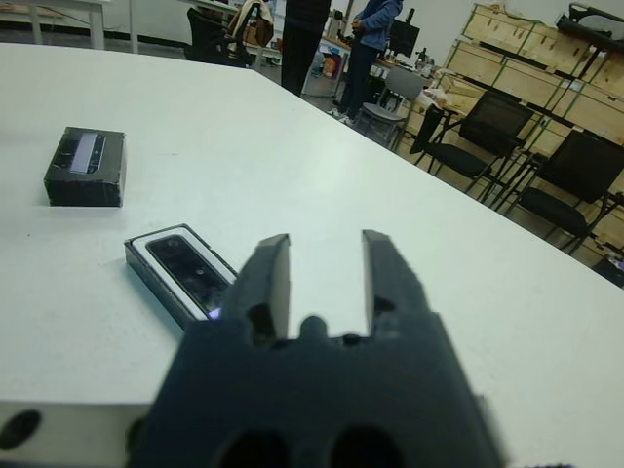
Give me the depth of the standing person located at (375, 38).
248 cm
Give me the depth of point (66, 170).
25 cm
Give me the depth of point (516, 174).
222 cm
Give me the depth of point (496, 72).
256 cm
Give me the depth of point (439, 242).
41 cm
Give me the depth of point (470, 95).
268 cm
I want to know how far point (62, 214) is from the camera.
24 cm
Say how far point (496, 72) is from the standing person located at (375, 38).
112 cm
